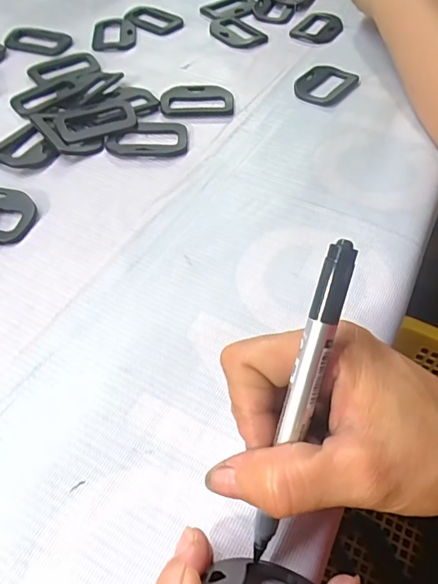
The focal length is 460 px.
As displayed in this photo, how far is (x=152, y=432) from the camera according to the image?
0.21 m

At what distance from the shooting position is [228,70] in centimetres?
42.5

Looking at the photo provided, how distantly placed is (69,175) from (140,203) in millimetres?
60

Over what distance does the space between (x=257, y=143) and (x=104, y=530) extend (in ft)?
0.92

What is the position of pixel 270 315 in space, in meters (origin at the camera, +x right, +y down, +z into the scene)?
(0.029, 0.013, 0.257)

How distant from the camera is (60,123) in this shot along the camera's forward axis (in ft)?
1.15

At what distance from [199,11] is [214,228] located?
325 millimetres

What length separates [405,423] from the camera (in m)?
0.15

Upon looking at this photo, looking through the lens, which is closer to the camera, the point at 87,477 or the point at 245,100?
the point at 87,477

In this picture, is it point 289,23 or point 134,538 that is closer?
point 134,538

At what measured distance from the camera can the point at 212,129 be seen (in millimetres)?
366

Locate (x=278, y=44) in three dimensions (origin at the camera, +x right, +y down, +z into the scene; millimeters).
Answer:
(59, -246, 456)

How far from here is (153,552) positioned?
0.18 m

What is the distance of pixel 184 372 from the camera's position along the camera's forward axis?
236 mm

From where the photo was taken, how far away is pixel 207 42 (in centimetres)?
45.6

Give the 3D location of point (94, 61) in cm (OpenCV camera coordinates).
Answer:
(-11.3, -21.0, 41.9)

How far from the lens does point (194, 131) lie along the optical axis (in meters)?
0.36

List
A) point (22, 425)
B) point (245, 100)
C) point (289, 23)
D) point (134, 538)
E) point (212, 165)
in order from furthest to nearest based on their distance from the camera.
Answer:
point (289, 23), point (245, 100), point (212, 165), point (22, 425), point (134, 538)

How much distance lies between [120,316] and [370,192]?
19.2cm

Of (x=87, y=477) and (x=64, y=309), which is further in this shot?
(x=64, y=309)

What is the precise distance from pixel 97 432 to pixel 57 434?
1.8cm

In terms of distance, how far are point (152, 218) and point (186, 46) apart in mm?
245

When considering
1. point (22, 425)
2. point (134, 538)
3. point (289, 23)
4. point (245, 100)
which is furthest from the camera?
point (289, 23)
